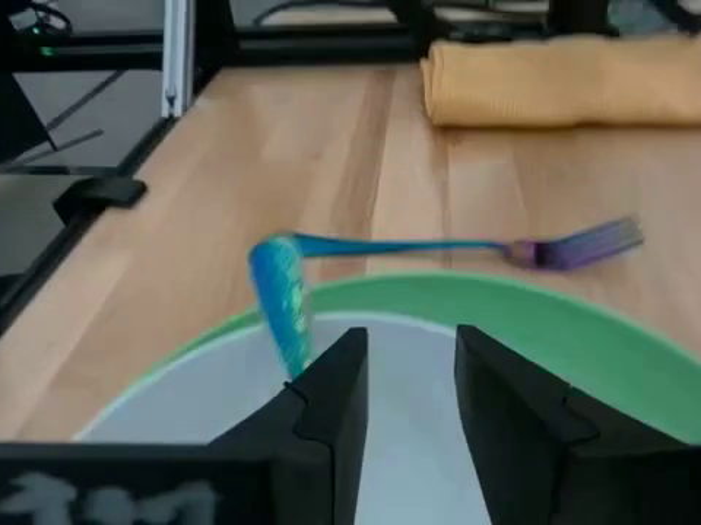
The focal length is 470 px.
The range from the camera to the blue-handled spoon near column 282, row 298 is 14 cm.
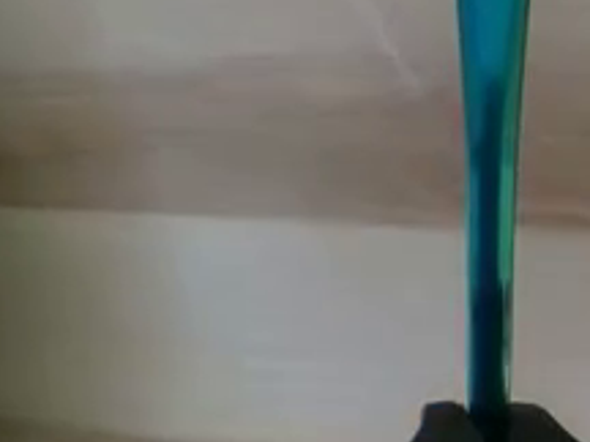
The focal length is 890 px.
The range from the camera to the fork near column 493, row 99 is 10 cm.
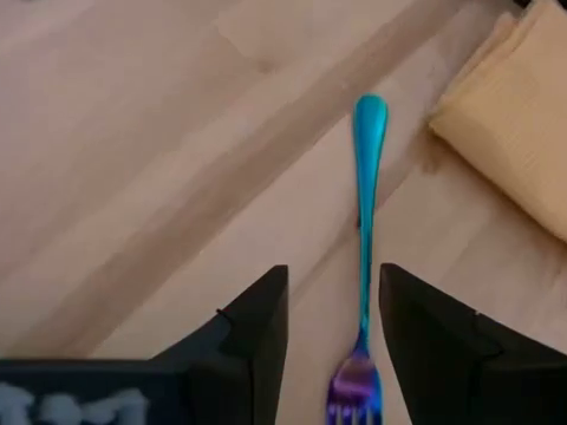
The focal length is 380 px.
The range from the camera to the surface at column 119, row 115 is 19 cm.
